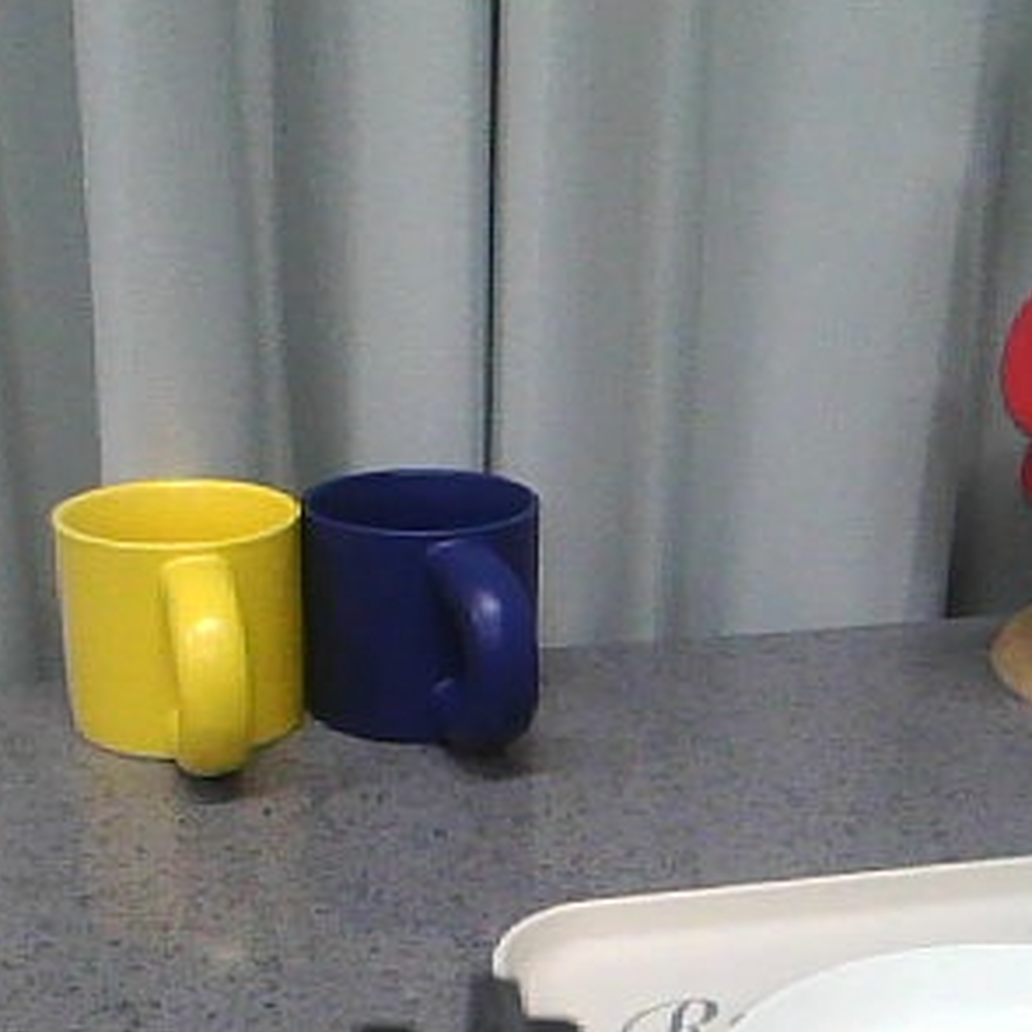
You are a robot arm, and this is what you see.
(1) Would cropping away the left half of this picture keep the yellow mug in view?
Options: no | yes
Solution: no
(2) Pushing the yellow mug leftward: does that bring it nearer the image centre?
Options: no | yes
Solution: no
